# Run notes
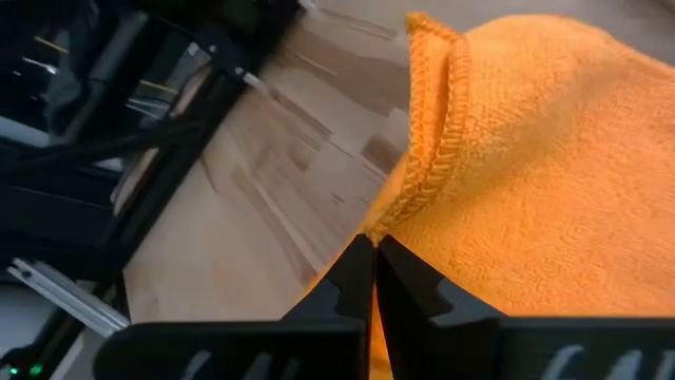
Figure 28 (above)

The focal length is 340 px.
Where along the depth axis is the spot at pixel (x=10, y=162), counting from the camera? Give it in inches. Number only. 13.2
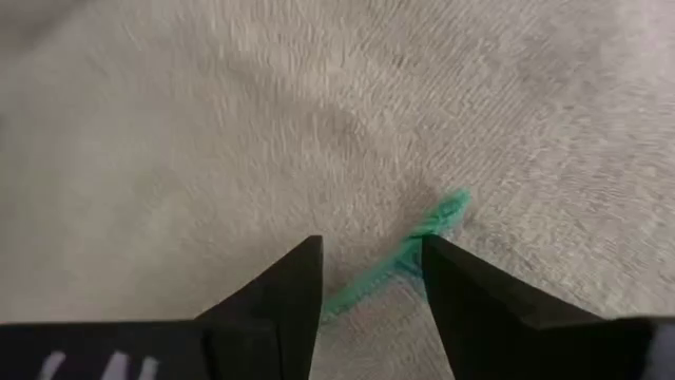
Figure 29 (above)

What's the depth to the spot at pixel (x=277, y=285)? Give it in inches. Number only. 2.8
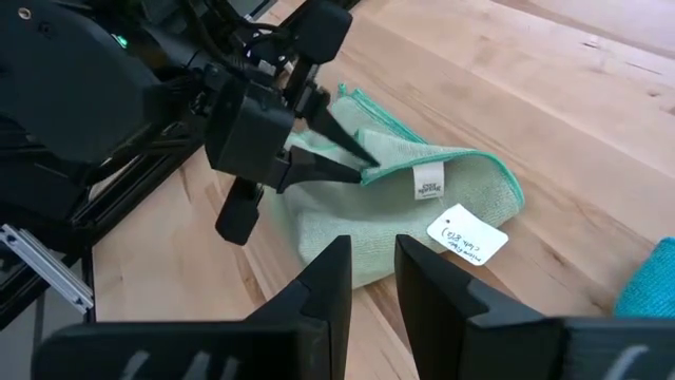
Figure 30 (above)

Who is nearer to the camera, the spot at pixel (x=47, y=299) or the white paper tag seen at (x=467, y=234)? white paper tag seen at (x=467, y=234)
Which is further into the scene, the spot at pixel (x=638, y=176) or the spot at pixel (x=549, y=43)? spot at pixel (x=549, y=43)
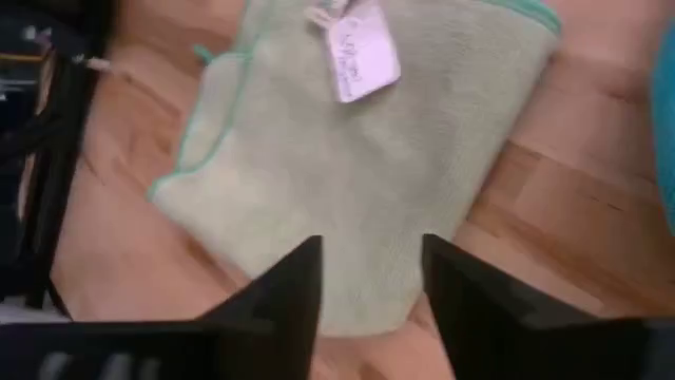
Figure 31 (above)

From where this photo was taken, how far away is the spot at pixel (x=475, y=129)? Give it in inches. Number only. 6.7
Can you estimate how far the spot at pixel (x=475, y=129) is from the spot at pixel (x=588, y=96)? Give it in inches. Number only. 1.9
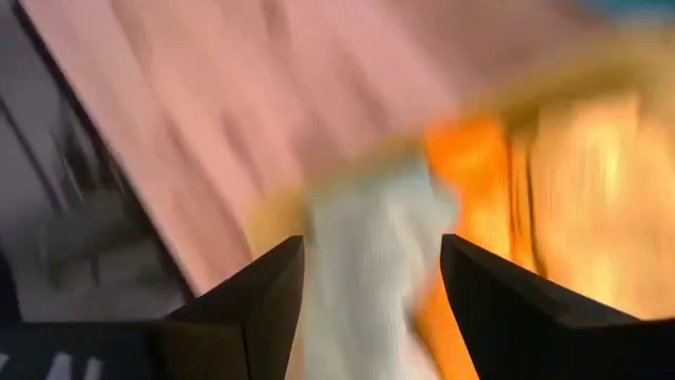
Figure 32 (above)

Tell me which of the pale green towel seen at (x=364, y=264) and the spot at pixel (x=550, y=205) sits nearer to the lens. spot at pixel (x=550, y=205)
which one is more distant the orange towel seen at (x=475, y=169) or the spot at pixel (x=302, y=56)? spot at pixel (x=302, y=56)
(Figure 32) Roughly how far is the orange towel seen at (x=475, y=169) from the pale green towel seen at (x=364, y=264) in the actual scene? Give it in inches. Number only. 4.5
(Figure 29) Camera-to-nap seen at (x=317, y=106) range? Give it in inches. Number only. 5.1
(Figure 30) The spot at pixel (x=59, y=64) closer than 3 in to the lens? Nope
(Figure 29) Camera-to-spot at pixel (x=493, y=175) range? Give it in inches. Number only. 4.6
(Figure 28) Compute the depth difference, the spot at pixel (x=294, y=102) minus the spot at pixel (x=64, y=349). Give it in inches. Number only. -5.0
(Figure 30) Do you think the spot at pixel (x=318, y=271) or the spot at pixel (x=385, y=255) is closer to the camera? spot at pixel (x=318, y=271)
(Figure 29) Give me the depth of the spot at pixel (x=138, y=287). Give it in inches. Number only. 4.9
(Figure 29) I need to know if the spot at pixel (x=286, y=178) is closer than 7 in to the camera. Yep
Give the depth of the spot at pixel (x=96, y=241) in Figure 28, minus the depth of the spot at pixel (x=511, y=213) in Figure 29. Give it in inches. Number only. 12.5
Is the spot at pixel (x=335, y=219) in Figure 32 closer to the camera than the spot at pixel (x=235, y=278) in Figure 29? Nope
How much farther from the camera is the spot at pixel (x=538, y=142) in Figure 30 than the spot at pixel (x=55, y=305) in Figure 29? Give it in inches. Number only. 6.4
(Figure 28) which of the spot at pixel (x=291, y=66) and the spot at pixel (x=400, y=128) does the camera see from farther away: spot at pixel (x=291, y=66)
